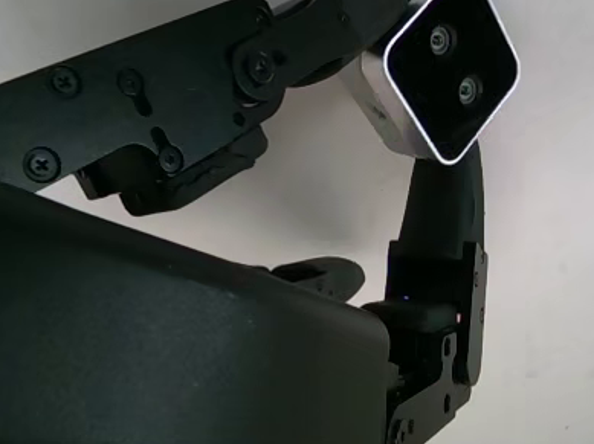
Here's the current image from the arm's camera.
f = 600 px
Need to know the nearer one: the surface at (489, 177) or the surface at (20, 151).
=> The surface at (20, 151).
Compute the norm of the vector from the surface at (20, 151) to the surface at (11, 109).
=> 0.005 meters.
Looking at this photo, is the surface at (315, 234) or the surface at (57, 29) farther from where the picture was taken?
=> The surface at (315, 234).
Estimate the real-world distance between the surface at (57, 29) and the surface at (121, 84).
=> 0.099 meters.
